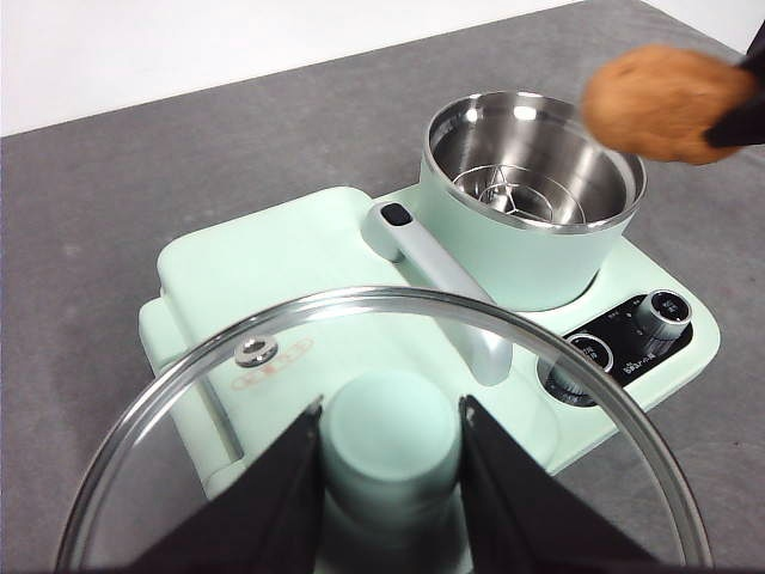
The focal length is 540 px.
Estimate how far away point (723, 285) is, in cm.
51.8
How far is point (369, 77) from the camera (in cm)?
70.5
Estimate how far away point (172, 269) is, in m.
0.361
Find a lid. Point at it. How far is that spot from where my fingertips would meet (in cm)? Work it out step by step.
Where the fingertips would meet: pixel (395, 418), depth ≈ 12.3 cm
Lid: pixel (328, 437), depth ≈ 10.8 cm
Ahead = object depth - fingertip depth = 10.8 - 12.3 = -1.5 cm
Right of the fingertips ≈ -1.4 cm
Down from the fingertips ≈ 0.0 cm
Straight-line distance = sqrt(ahead^2 + right^2 + down^2) = sqrt((-1.5)^2 + (-1.4)^2 + 0.0^2) = 2.1 cm
